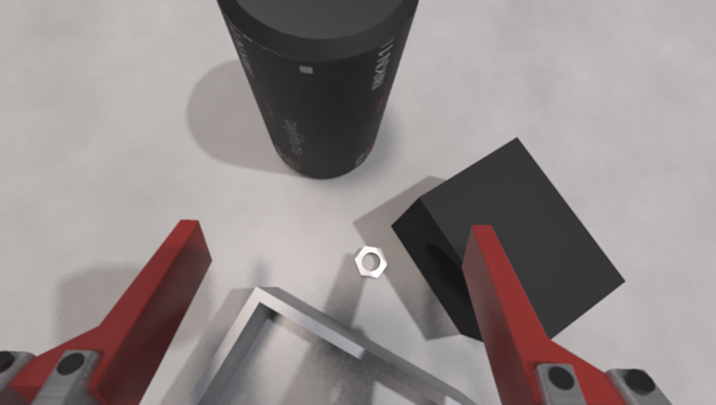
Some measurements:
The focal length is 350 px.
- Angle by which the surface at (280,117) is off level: 90°
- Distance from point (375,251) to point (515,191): 8.3 cm
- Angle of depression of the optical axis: 76°
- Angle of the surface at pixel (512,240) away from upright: 90°
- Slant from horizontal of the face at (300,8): 0°
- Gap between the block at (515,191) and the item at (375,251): 1.4 cm
